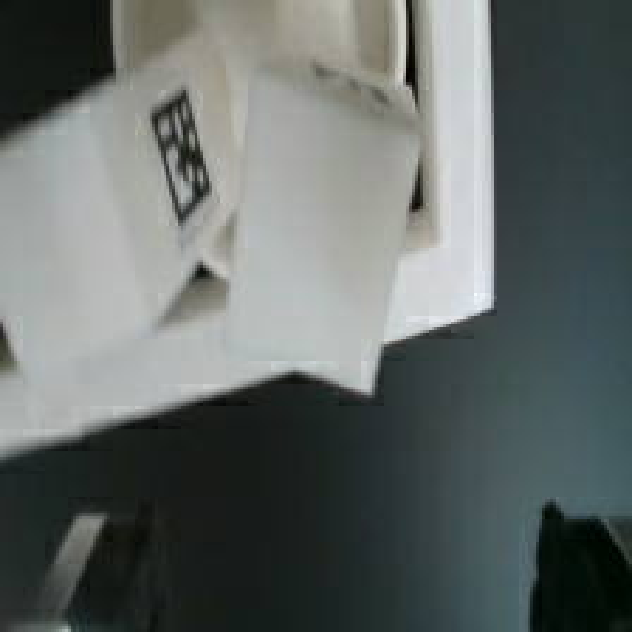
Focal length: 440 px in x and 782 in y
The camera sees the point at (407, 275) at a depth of 173 millimeters.
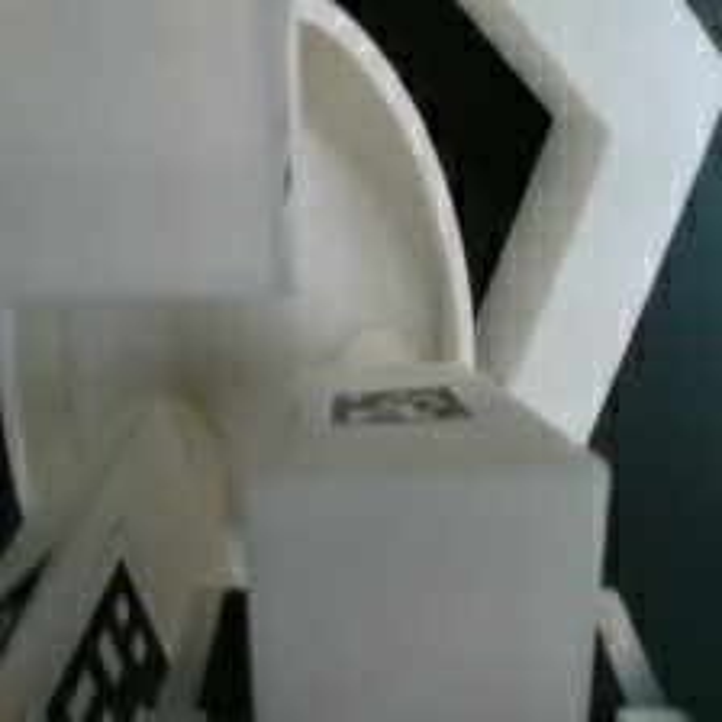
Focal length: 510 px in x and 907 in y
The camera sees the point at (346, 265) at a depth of 138 millimeters.
